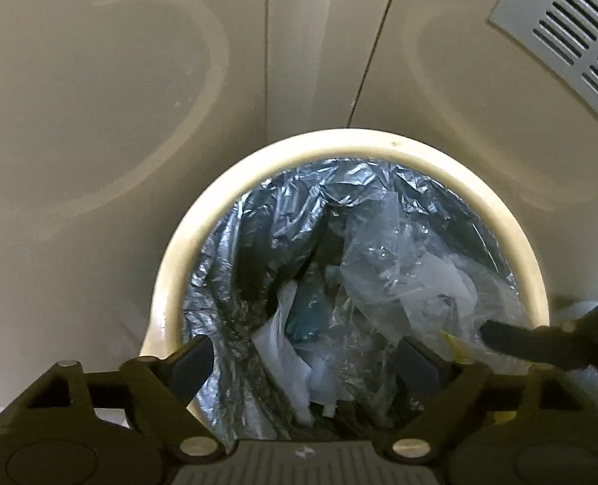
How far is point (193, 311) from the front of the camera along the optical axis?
0.236m

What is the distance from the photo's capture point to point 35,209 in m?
0.137

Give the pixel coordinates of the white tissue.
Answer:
(287, 353)

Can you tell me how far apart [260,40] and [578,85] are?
20.0cm

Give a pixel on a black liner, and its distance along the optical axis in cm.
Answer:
(229, 271), 26.3 cm

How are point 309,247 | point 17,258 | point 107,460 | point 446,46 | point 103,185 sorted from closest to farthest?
point 107,460, point 17,258, point 103,185, point 446,46, point 309,247

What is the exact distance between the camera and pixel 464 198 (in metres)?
0.263

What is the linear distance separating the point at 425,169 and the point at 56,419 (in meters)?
0.273

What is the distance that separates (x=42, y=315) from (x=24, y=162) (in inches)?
4.43

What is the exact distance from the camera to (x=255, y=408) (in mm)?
238

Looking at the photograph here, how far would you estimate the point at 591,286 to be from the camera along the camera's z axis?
0.835 feet

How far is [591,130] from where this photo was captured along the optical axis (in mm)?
163

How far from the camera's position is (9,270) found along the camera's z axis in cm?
13.8

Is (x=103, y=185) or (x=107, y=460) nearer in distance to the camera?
(x=107, y=460)

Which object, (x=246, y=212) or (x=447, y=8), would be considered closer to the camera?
(x=447, y=8)

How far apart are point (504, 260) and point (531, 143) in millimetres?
95

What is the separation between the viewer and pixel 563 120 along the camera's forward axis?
17.6 centimetres

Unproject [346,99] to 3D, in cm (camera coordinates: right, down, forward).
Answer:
(4.4, -13.5, 32.1)

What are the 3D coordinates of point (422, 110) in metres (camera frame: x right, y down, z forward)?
(0.099, -0.107, 0.267)
